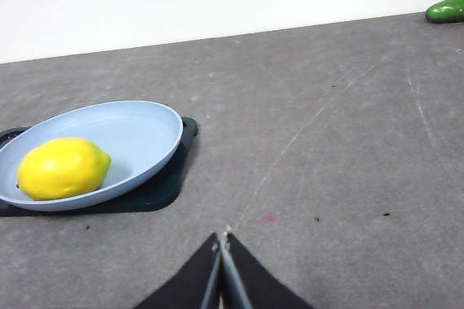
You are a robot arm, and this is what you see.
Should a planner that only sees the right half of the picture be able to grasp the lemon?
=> no
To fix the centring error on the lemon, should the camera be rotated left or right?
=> left
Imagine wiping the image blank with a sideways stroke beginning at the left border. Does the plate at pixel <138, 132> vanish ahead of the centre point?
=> yes
